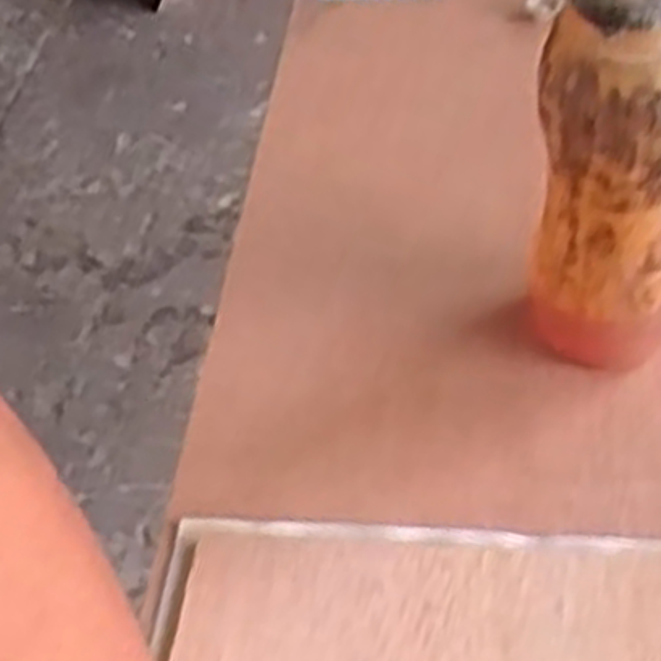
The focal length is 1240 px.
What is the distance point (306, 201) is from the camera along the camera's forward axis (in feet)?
1.970

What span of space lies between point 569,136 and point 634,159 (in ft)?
0.077

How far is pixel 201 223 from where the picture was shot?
5.909 ft

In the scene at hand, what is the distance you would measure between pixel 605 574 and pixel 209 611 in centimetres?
14.5

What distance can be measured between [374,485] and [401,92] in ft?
0.816

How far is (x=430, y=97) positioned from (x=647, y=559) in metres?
0.296

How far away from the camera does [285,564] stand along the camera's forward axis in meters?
0.459

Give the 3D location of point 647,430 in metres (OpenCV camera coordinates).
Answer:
(0.125, 0.039, 0.480)

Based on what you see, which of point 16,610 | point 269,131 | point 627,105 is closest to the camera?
point 16,610

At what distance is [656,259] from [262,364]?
0.559 ft

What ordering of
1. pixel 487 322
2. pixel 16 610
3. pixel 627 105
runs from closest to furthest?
pixel 16 610 → pixel 627 105 → pixel 487 322

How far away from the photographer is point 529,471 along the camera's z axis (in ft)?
1.558

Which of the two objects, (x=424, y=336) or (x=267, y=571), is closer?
(x=267, y=571)

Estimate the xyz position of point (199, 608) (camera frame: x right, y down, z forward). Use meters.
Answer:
(-0.048, 0.103, 0.451)

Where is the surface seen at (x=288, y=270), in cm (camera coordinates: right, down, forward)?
(-1.9, -2.7, 57.2)

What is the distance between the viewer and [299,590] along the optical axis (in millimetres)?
449

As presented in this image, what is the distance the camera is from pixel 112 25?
223.2 cm

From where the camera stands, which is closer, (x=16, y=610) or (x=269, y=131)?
(x=16, y=610)

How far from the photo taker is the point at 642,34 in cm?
39.5

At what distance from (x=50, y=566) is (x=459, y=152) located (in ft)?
1.391

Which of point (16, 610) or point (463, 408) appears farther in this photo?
point (463, 408)

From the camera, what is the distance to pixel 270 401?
1.675ft

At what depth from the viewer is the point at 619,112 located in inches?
15.79
